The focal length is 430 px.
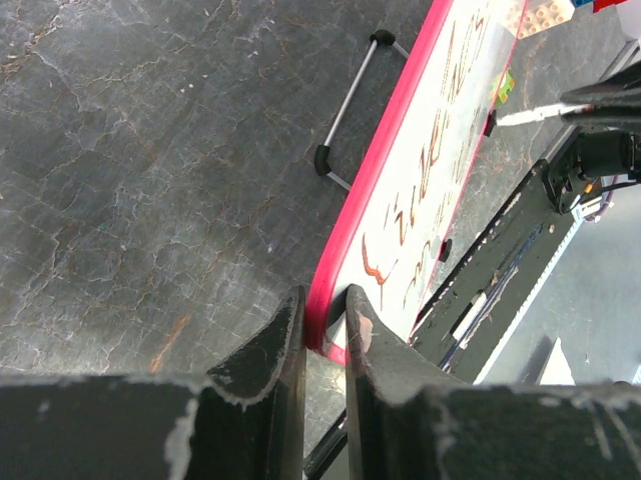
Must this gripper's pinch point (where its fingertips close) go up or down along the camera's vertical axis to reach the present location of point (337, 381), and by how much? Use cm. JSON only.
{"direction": "down", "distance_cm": 10.7}

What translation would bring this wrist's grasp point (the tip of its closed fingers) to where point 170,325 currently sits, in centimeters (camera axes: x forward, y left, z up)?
(15.4, 10.6, -4.1)

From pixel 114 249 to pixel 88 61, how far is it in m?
0.119

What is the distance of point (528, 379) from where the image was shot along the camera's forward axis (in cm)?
55.3

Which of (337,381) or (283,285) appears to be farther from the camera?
(337,381)

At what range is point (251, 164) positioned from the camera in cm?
33.4

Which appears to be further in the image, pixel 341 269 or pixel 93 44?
pixel 93 44

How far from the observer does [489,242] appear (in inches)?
19.80

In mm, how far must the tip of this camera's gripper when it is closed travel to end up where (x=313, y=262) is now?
219

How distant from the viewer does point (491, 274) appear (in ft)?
1.664

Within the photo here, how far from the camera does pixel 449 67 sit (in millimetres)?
177

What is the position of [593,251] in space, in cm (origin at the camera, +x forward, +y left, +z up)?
(65.1, -42.0, -1.8)

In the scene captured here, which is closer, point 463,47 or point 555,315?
point 463,47

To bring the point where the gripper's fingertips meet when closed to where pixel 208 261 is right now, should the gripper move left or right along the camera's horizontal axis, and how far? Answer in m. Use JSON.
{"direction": "left", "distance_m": 0.083}

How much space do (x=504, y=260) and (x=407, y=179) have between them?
40.3 cm

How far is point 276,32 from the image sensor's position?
343 mm

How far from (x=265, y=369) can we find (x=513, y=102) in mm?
546

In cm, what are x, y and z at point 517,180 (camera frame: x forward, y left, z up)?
(53.7, -24.8, 7.5)

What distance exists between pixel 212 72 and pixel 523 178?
0.414 meters

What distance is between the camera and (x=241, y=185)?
1.082 ft

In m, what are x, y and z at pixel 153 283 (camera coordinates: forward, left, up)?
(0.296, 0.113, -0.030)

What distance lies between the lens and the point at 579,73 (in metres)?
0.623

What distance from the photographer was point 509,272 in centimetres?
52.4

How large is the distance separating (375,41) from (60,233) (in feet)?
1.000

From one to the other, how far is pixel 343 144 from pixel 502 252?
0.859 feet

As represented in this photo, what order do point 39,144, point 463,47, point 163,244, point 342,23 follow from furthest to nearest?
point 342,23 > point 163,244 > point 39,144 > point 463,47

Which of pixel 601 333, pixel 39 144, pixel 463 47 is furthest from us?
pixel 601 333
